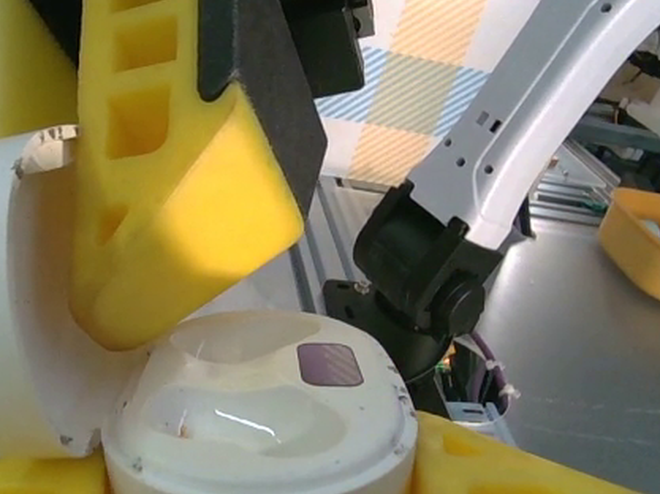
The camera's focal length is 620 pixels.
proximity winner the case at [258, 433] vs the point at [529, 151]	the case at [258, 433]
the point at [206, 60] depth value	7.9 cm
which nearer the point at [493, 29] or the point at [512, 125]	the point at [512, 125]
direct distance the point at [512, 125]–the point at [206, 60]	32.9 cm
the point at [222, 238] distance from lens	8.8 cm
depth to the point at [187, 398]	7.5 cm
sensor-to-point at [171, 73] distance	8.1 cm
